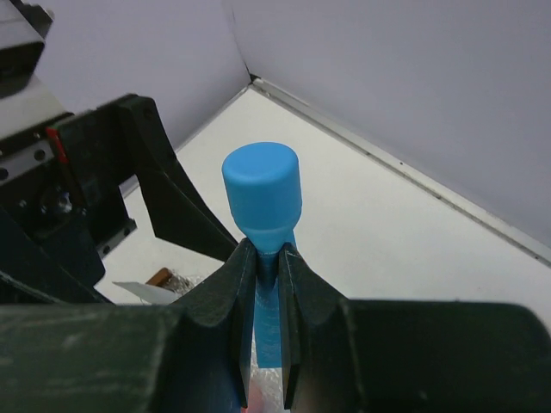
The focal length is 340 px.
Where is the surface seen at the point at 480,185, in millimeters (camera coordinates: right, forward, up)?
(351, 569, 34)

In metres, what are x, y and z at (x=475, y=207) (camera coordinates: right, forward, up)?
(0.354, 0.590, -0.004)

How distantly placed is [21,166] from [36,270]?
0.176 ft

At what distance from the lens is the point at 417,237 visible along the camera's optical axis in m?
0.581

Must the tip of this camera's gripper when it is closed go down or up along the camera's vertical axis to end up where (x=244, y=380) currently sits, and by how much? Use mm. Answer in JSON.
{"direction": "down", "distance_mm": 27}

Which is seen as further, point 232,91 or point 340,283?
point 232,91

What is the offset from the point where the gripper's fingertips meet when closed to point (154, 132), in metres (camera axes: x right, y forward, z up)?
(-0.070, 0.056, 0.063)

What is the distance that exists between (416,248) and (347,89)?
0.322 metres

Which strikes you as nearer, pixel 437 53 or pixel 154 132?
pixel 154 132

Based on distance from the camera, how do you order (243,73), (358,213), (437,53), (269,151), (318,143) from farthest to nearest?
(243,73), (318,143), (358,213), (437,53), (269,151)

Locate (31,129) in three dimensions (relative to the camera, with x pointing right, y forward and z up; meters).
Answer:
(-0.121, 0.167, 0.038)

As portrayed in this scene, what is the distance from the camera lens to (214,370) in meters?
0.056

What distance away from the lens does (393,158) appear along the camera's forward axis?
68.1 cm

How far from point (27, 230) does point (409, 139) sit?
0.601 m

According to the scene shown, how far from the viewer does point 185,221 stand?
0.221 meters

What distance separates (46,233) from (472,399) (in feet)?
0.670

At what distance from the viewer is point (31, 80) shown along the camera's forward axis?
169 mm

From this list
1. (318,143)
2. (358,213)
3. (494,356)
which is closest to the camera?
(494,356)

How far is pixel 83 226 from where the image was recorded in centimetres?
19.7

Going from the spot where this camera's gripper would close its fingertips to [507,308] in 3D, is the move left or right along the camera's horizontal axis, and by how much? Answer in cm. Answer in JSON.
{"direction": "right", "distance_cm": 2.6}

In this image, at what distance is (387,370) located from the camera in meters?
0.030

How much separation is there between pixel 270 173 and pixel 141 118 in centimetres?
11.7

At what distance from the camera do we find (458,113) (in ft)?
1.602

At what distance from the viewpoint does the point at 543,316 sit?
18.91 inches

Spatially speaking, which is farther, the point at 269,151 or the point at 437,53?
the point at 437,53

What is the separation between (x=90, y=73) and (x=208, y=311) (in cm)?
72.5

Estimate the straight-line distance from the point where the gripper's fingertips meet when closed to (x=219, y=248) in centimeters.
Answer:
7.9
